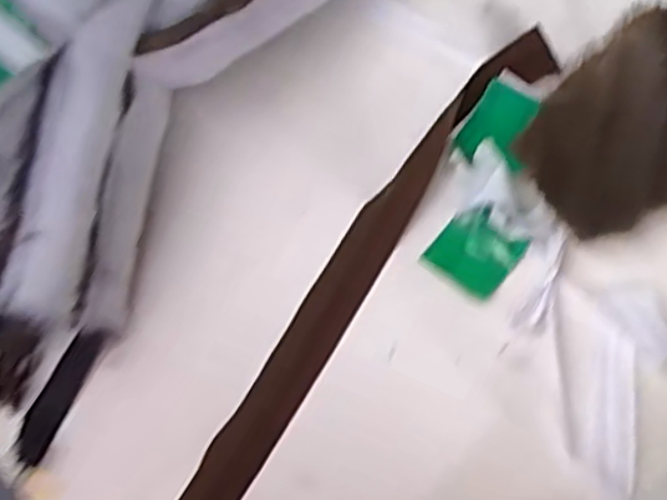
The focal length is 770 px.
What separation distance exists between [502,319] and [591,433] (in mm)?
78

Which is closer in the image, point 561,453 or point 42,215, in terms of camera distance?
point 561,453

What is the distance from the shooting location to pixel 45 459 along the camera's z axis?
44.9 centimetres

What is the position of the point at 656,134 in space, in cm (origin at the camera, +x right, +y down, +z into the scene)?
(16.7, -6.0, 38.1)

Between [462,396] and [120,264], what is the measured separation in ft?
0.667

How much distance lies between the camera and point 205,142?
18.48 inches

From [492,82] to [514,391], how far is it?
0.582 ft

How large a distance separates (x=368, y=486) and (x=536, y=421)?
0.095 m

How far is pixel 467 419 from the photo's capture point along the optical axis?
40.0cm

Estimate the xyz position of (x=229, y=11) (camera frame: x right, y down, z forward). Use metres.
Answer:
(-0.052, -0.126, 0.437)

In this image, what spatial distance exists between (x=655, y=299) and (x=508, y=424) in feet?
0.344

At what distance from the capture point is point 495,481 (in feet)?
1.272

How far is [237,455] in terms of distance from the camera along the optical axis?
16.73 inches

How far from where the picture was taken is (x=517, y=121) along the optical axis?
1.428 feet

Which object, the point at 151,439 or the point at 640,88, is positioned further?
the point at 151,439

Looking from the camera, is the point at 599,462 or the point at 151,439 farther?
the point at 151,439

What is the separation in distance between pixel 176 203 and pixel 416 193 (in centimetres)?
13.9

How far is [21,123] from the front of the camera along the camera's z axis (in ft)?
1.366

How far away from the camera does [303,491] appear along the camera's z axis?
0.406 meters

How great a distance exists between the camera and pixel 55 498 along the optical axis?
0.443 metres

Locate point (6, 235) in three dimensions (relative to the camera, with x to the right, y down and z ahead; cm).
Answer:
(-16.1, -0.6, 42.8)
